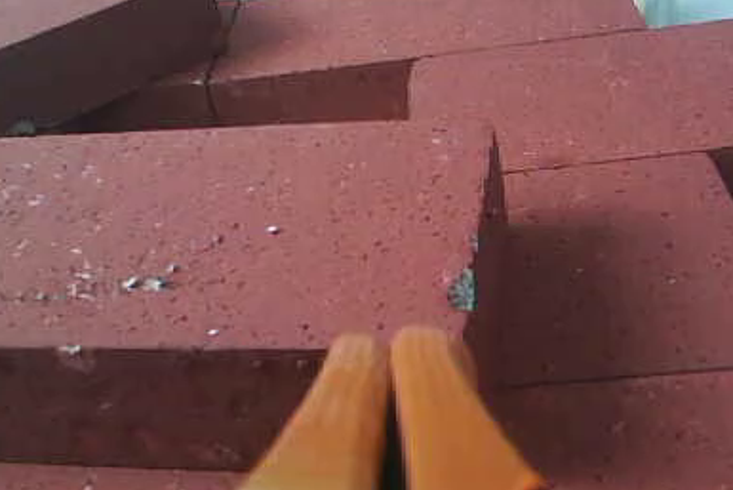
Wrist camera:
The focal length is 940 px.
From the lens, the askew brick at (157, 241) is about 0.302m away.
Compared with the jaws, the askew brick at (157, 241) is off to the left.
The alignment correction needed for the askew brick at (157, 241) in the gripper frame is 0.075m left and 0.060m down.
